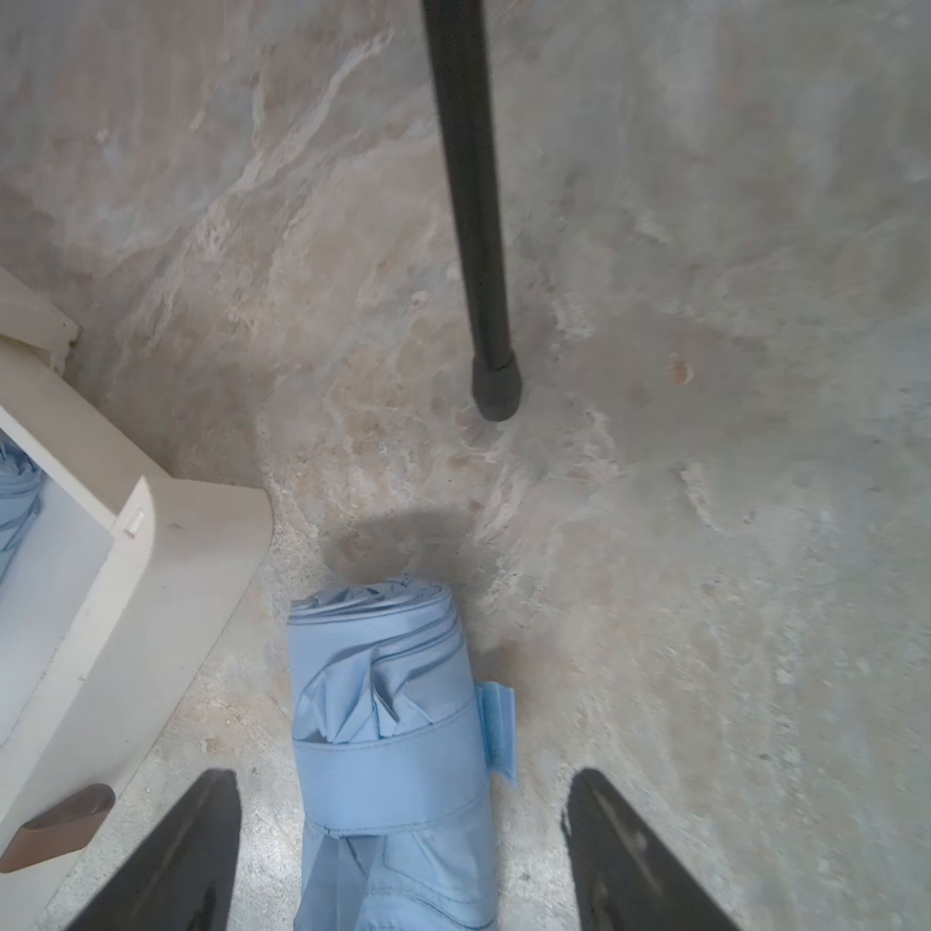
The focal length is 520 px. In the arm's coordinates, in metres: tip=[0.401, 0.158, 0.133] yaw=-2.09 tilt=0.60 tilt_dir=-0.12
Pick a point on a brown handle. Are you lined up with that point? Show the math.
Brown handle: at (60, 832)
Going straight down, the gripper lands at: (467, 669)
Error right in the picture ≈ -0.151 m
Error up in the picture ≈ -0.061 m
Picture right, in the arm's axes = (cos(yaw), sin(yaw)) = (cos(-2.09), sin(-2.09)) = (-0.496, -0.868)
Picture up, in the arm's axes = (-sin(yaw), cos(yaw)) = (0.868, -0.496)
Move = error right · picture right + error up · picture up = -0.151 · (-0.496, -0.868) + (-0.061) · (0.868, -0.496) = (0.022, 0.161) m
Target = tip + move = (0.401, 0.158) + (0.022, 0.161) = (0.423, 0.319) m
Distance to move = √(0.022² + 0.161²) = 0.162 m
Lined up (within 0.02 m)? 0.162 ≥ 0.02, so no
